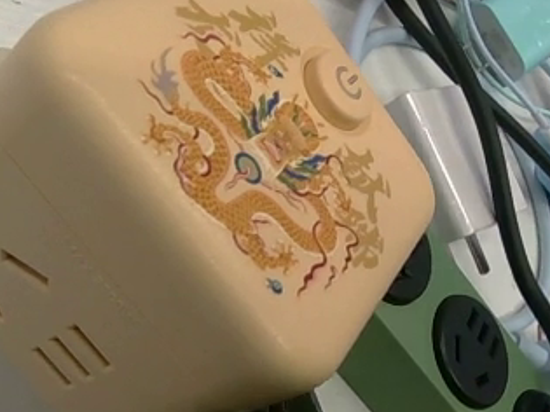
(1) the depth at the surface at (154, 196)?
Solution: 8.2 cm
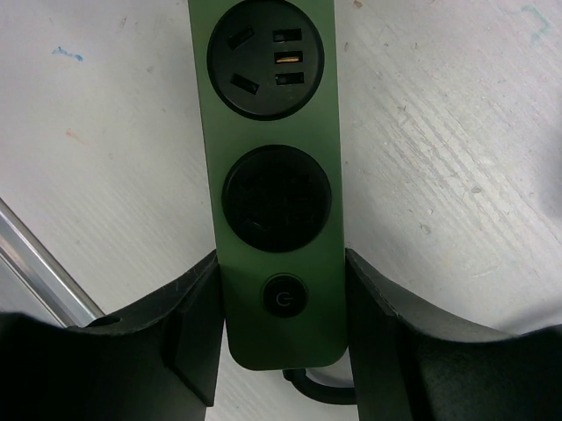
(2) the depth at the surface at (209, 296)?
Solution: 11.1 cm
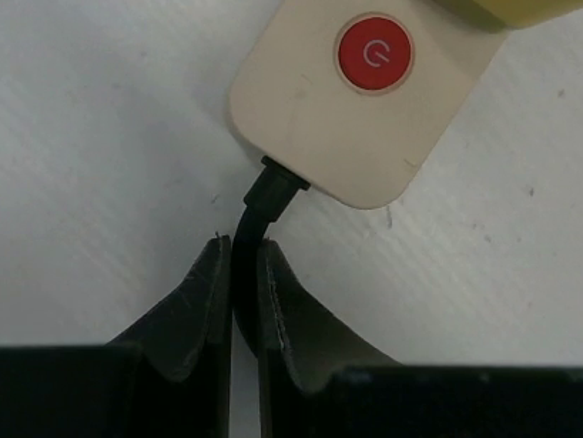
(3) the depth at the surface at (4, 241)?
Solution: 14.2 cm
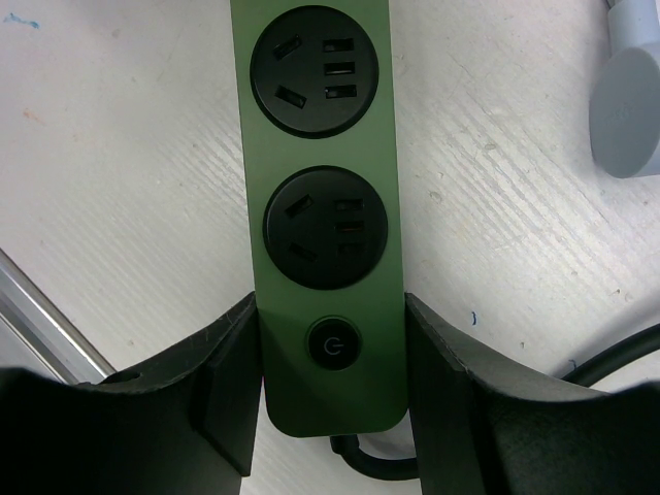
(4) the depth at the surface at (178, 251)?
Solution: 16.3 cm
